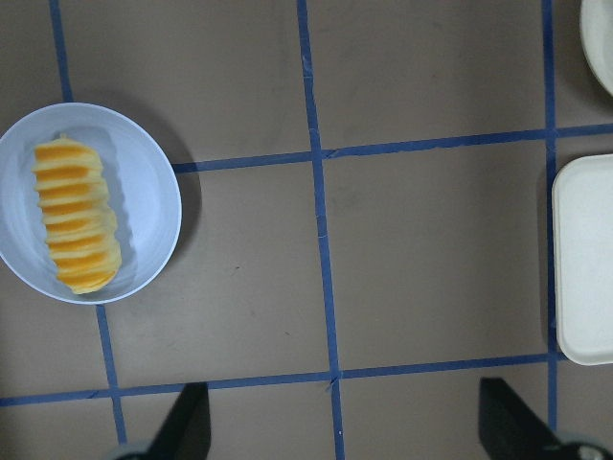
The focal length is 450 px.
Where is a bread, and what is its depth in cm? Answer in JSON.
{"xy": [79, 220], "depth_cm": 42.5}
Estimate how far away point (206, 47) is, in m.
0.442
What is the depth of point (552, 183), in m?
0.457
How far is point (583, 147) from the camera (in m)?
0.451
